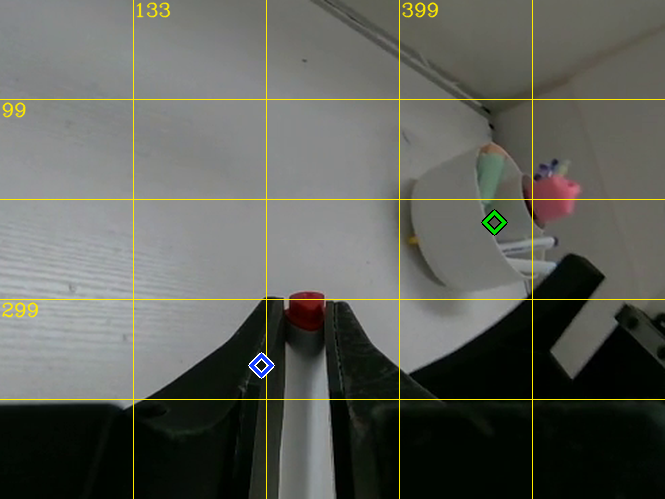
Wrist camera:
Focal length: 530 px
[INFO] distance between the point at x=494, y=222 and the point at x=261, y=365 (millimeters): 470
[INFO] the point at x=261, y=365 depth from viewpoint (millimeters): 96
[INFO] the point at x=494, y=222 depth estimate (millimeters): 530
